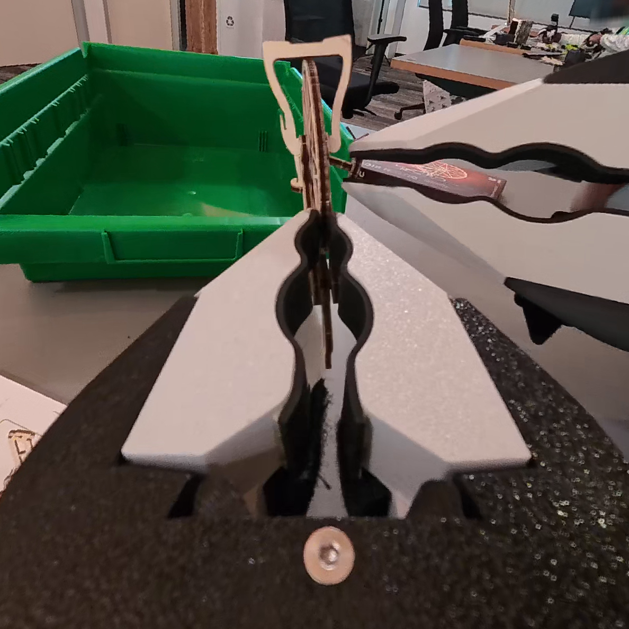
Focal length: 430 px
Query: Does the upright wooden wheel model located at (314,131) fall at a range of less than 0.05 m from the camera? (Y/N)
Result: N
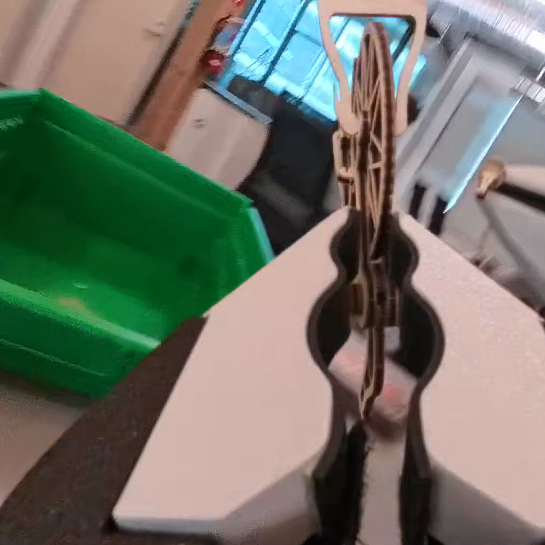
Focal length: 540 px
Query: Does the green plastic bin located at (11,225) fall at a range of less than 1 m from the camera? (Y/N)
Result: Y
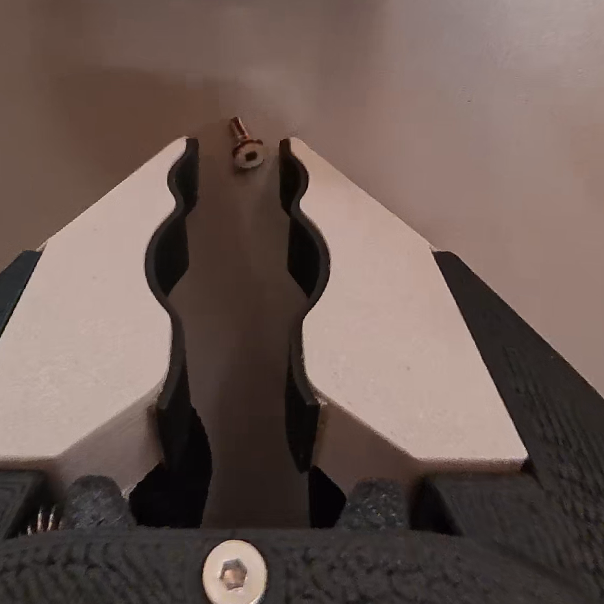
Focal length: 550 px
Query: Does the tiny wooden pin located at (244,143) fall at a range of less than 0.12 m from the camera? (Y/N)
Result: N
